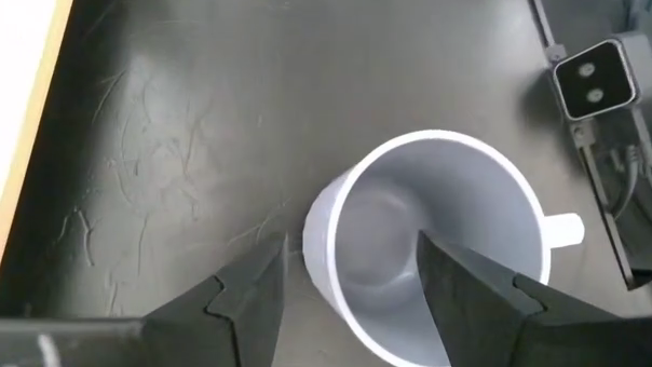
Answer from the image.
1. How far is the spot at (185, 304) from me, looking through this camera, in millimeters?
61
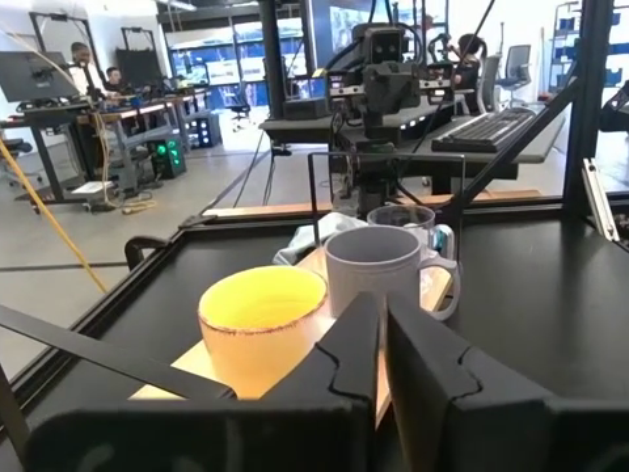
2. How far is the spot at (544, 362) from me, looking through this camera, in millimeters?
401
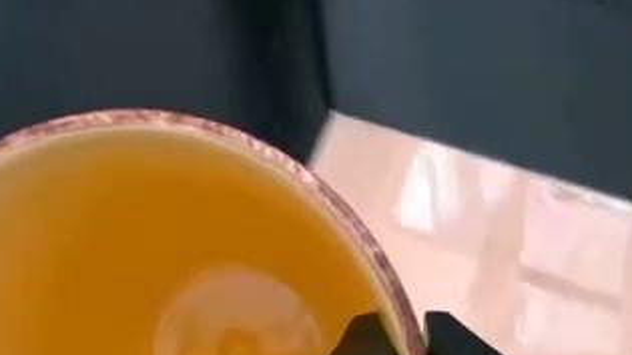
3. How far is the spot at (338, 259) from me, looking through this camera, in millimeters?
102
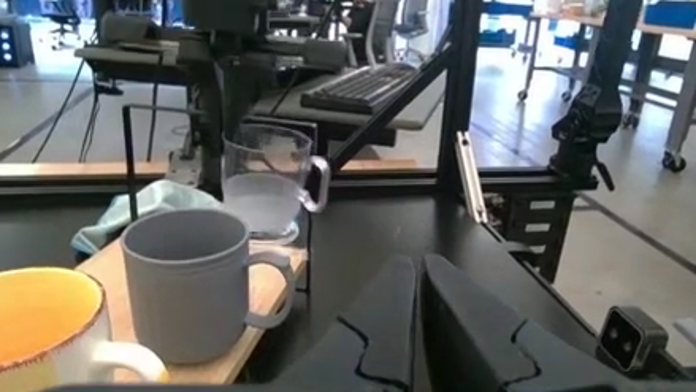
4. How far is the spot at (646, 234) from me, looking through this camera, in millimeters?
2654
